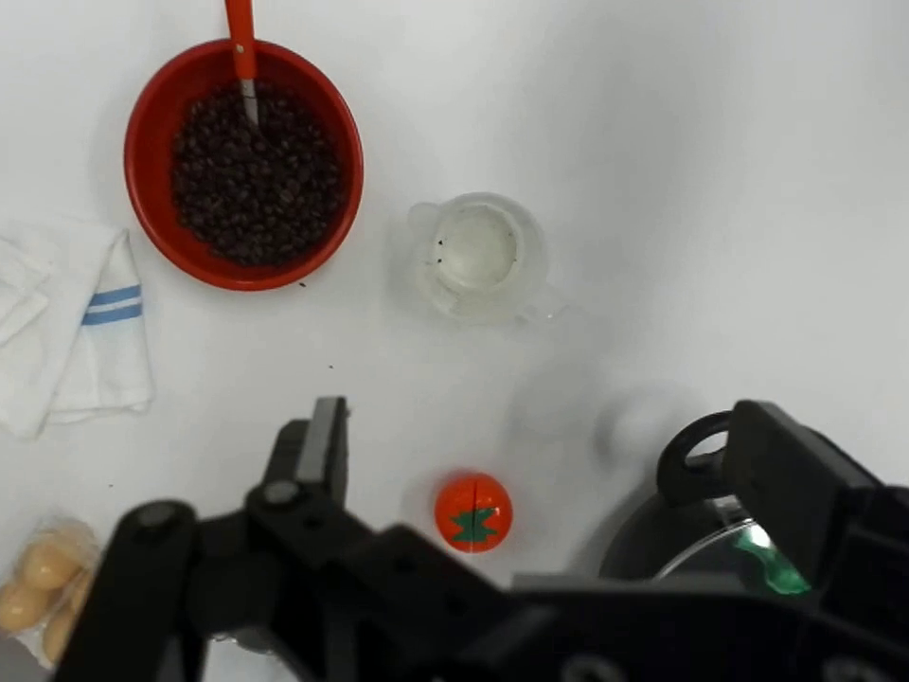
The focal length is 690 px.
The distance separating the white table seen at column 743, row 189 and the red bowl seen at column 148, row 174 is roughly 417 mm.
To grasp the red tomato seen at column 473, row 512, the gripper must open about 61 mm.
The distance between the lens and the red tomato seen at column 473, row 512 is 530 mm.
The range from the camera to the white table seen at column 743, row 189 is 491 mm.
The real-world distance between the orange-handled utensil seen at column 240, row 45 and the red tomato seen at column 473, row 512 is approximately 364 mm.
